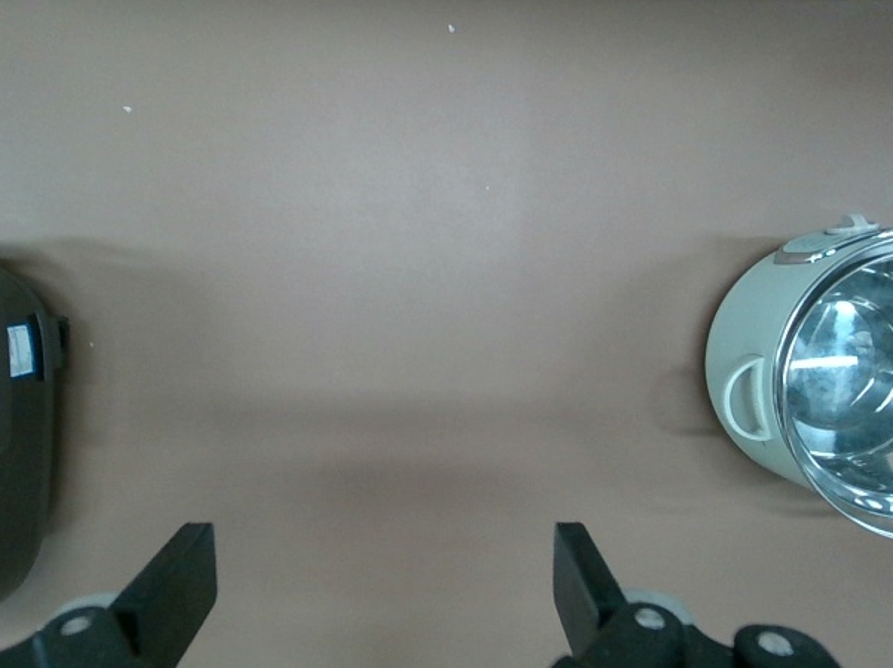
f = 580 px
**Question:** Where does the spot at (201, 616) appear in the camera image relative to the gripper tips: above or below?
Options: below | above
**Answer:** below

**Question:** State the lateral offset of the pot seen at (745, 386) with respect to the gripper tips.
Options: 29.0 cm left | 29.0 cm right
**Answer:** 29.0 cm right

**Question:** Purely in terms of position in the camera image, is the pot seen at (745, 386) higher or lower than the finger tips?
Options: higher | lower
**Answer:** higher

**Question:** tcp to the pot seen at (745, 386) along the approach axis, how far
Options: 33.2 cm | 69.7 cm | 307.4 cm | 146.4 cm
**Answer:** 33.2 cm

